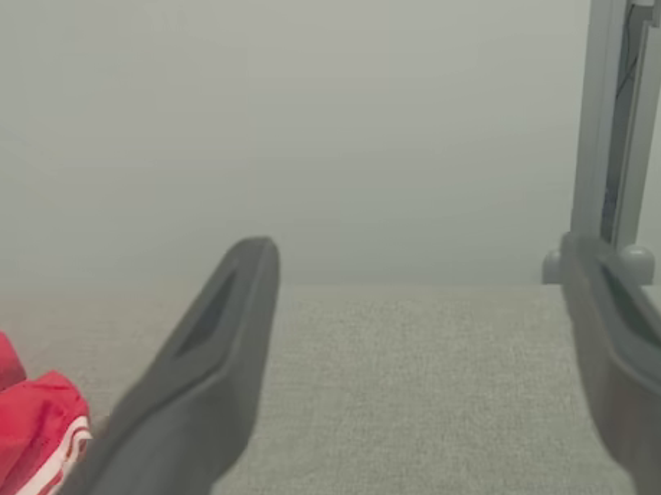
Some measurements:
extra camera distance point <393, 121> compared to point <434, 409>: 13.5 in
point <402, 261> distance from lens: 29.9 in
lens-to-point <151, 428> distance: 3.0 in
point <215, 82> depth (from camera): 27.3 in
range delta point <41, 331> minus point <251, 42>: -8.7 in
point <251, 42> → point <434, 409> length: 17.5 in
